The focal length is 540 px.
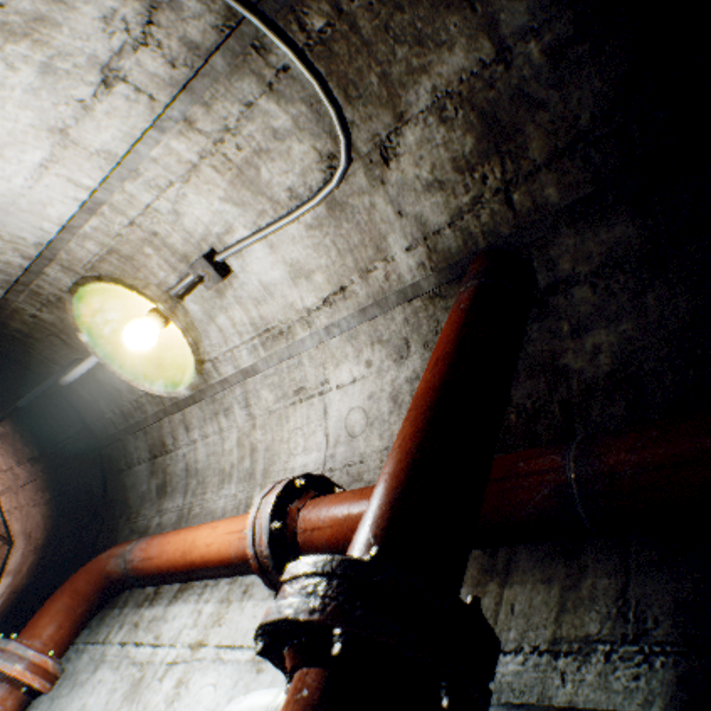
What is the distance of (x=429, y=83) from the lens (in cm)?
156

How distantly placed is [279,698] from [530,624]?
576mm

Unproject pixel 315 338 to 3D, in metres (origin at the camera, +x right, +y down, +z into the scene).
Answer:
(-0.15, -0.05, 2.13)

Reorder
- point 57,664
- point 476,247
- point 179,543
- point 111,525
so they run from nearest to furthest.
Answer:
point 476,247 < point 179,543 < point 57,664 < point 111,525

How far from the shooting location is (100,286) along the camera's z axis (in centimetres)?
186

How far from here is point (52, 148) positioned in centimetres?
189

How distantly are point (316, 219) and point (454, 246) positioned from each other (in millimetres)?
513

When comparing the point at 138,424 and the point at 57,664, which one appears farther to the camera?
the point at 138,424

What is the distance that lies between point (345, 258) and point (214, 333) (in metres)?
0.82

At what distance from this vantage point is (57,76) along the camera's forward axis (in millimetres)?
1628

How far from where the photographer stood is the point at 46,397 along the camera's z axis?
3.45 meters

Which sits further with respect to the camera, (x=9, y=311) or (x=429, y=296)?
(x=9, y=311)

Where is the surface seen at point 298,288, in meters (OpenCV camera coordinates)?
(-0.21, -0.25, 2.13)

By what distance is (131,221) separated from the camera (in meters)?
2.20

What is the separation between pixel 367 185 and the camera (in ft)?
5.93

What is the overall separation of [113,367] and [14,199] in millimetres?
687

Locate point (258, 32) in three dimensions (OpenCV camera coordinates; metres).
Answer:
(-0.24, -0.83, 1.54)

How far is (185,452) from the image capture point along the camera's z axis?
2.76m

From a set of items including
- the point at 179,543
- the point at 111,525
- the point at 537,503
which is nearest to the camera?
the point at 537,503

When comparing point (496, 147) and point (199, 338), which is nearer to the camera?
point (496, 147)

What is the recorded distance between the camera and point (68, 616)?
242 cm

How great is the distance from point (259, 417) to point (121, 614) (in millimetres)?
1079

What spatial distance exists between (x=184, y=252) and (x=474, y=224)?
1.20m
